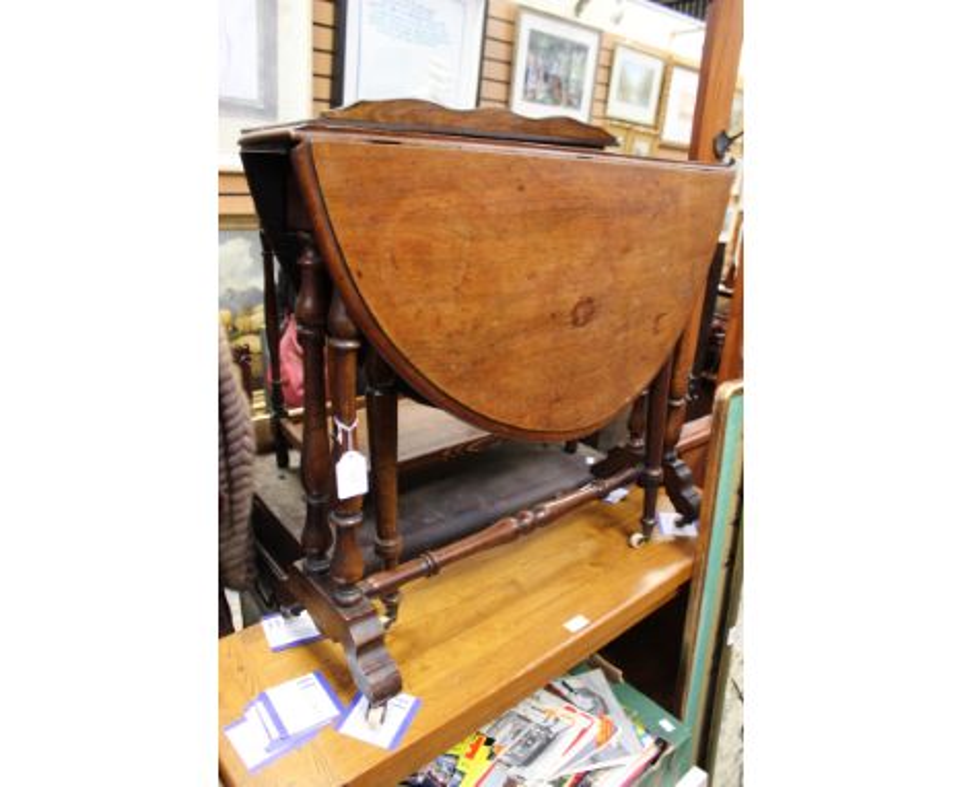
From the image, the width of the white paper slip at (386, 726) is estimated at 11.4 cm.
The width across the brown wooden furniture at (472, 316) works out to 79.9 cm.
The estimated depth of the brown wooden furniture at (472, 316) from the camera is 110.2 cm.
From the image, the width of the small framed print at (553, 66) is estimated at 30.4 cm.
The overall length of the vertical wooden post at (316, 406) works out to 49.1 cm.
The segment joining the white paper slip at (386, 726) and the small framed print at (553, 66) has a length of 200.1 cm.
